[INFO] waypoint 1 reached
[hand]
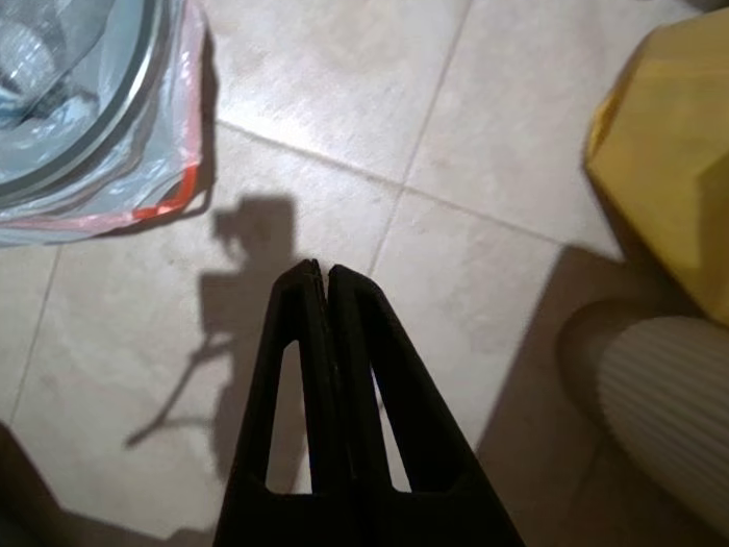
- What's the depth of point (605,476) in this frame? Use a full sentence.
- By my estimate, point (605,476) is 76.4 centimeters from the camera.
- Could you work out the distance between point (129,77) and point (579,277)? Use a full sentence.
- distance from point (129,77) to point (579,277) is roughly 51.1 centimeters
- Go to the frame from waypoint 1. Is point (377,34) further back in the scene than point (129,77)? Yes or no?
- yes
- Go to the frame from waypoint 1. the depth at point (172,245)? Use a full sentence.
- The picture puts point (172,245) at a depth of 65.3 centimeters.
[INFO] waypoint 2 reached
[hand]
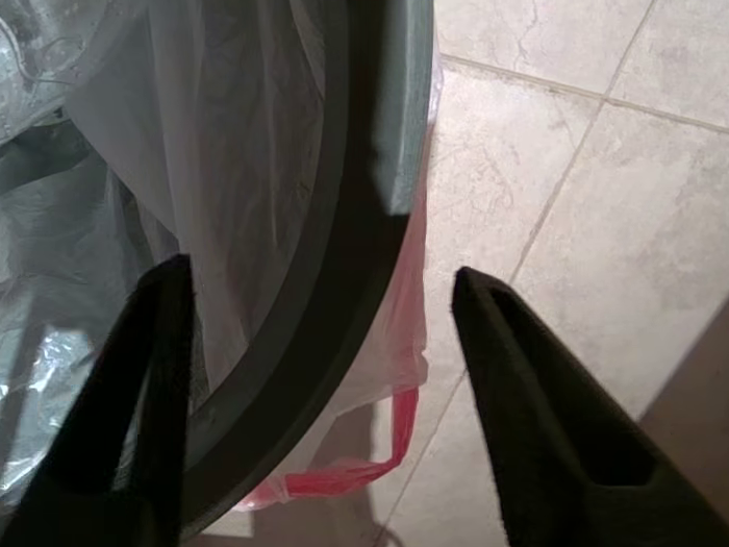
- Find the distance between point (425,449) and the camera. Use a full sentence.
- Measured from the camera, point (425,449) is 57.9 centimeters away.
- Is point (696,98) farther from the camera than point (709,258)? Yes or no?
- no
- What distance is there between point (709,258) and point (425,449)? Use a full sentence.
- The distance of point (709,258) from point (425,449) is about 26.0 centimeters.
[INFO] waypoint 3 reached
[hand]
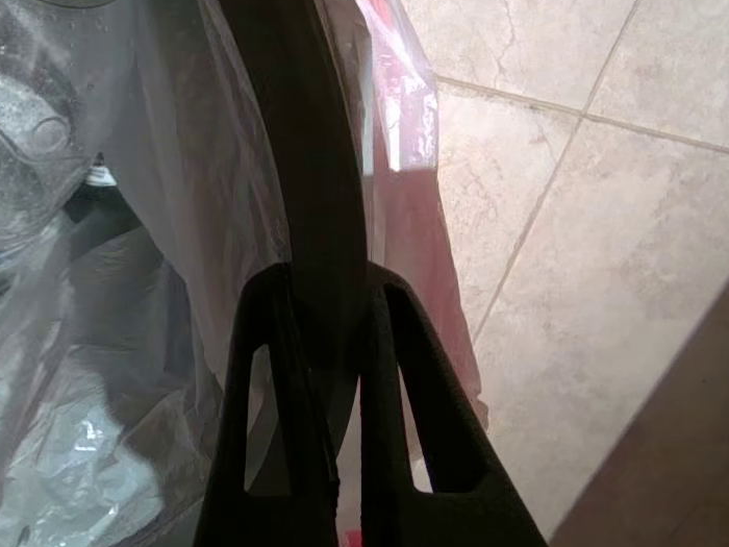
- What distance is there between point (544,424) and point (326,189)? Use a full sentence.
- The distance of point (544,424) from point (326,189) is about 51.9 centimeters.
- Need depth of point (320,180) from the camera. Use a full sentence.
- From the lens, point (320,180) is about 11.3 centimeters away.
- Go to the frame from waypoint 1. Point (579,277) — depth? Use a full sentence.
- Point (579,277) has a depth from the camera of 72.6 centimeters.
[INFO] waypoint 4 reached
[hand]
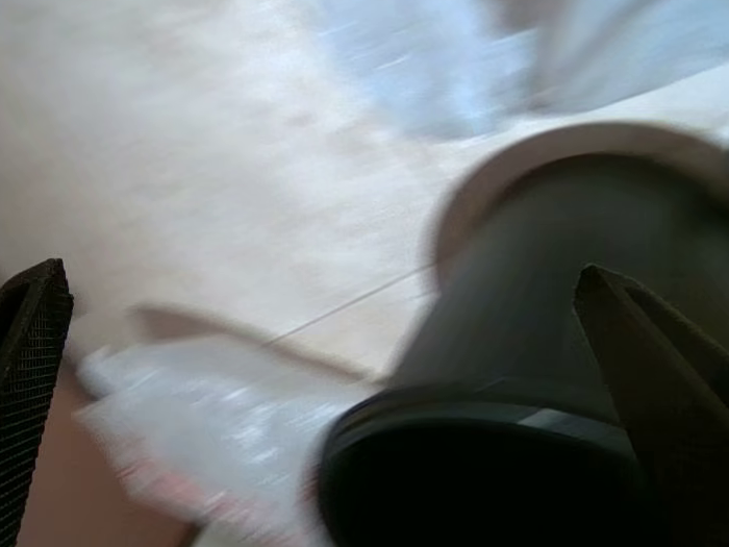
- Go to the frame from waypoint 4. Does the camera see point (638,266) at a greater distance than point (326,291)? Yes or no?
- no
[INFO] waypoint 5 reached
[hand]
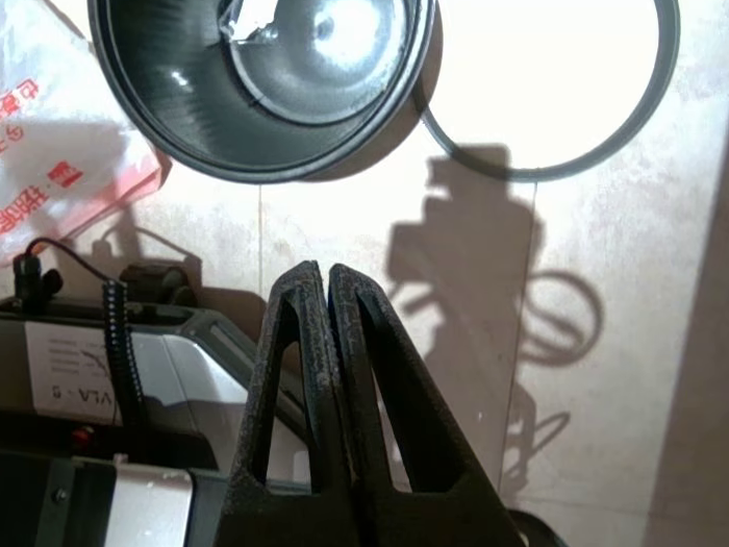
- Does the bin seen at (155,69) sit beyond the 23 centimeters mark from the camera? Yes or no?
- yes
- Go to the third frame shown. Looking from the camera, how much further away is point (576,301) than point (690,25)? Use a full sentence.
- The depth of point (576,301) exceeds that of point (690,25) by 9.5 centimeters.
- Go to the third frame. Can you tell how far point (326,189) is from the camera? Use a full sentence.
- Along the camera's viewing axis, point (326,189) is 11.4 centimeters out.
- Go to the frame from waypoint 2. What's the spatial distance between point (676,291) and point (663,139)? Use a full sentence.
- Point (676,291) and point (663,139) sit about 12.9 centimeters from each other.
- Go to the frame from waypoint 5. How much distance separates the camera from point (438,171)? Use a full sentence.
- The depth of point (438,171) is 75.7 centimeters.
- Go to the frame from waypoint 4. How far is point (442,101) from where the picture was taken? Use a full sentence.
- Along the camera's viewing axis, point (442,101) is 51.5 centimeters out.
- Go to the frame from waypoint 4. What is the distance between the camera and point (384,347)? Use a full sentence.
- The camera sees point (384,347) at a depth of 67.6 centimeters.
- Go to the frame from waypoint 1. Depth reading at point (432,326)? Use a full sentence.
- The camera sees point (432,326) at a depth of 70.9 centimeters.
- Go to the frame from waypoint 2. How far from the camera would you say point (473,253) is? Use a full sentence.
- The camera sees point (473,253) at a depth of 47.6 centimeters.
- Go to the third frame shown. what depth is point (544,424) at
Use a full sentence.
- Point (544,424) is at a depth of 58.8 centimeters.
